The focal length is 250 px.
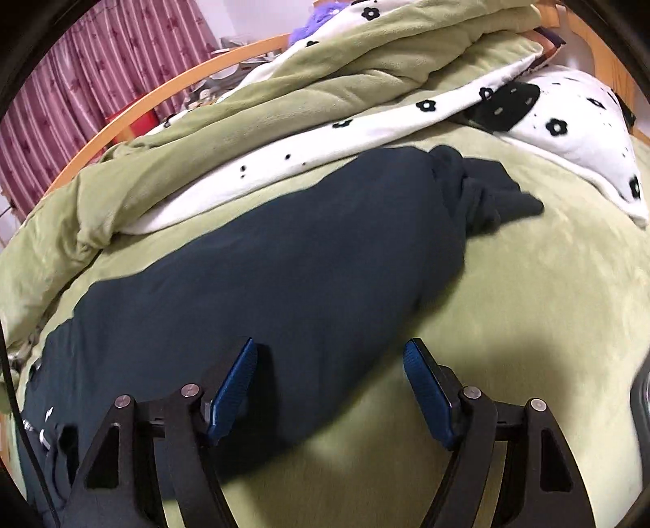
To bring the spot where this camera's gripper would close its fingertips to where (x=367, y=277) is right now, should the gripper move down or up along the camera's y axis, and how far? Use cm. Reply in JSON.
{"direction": "up", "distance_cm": 3.6}

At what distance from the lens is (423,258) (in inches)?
4.65

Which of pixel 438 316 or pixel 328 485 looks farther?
pixel 438 316

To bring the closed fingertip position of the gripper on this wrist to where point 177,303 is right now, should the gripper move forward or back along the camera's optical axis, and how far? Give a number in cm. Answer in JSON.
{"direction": "forward", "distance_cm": 2.1}

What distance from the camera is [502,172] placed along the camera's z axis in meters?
0.152

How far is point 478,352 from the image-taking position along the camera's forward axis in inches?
3.84

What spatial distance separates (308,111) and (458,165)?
19.1 centimetres

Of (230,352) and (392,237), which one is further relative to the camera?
(392,237)

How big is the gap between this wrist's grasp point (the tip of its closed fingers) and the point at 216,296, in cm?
7.6

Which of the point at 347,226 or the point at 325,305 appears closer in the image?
the point at 325,305

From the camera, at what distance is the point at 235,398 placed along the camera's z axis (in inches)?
3.14

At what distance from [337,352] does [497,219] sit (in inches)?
4.90

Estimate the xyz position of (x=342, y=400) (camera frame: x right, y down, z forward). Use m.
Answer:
(0.005, 0.055, 0.102)

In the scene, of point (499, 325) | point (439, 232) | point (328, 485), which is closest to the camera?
point (328, 485)

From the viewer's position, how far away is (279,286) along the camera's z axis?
134 mm

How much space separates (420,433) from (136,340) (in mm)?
193

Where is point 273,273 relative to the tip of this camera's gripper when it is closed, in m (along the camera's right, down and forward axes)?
(-0.034, -0.038, 0.011)

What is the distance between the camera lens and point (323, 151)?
24.5 centimetres

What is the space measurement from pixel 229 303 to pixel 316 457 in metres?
0.096

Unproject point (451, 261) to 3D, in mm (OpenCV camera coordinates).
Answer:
(65, -8, 123)

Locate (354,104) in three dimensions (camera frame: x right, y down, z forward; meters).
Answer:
(0.028, -0.208, 0.250)

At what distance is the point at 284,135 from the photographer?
0.839 feet

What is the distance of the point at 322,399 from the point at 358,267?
6.6 cm

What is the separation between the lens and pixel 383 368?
0.352 ft

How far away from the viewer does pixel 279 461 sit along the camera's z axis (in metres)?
0.089

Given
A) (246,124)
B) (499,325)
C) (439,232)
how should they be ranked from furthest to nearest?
(246,124)
(439,232)
(499,325)

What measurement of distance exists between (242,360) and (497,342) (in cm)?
11.4
